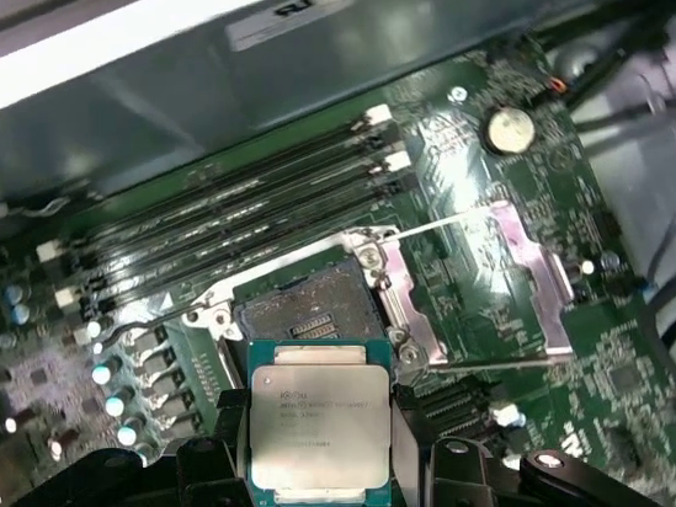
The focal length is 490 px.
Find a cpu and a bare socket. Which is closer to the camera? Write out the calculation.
Cpu: pixel (320, 415), depth ≈ 14.9 cm
Bare socket: pixel (304, 310), depth ≈ 21.4 cm
Comparison: 14.9 < 21.4
Closer to the camera: cpu
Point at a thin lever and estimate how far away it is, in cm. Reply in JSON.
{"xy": [426, 228], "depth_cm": 21.7}
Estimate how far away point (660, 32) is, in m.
0.23
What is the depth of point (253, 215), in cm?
21.4
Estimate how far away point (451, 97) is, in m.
0.22
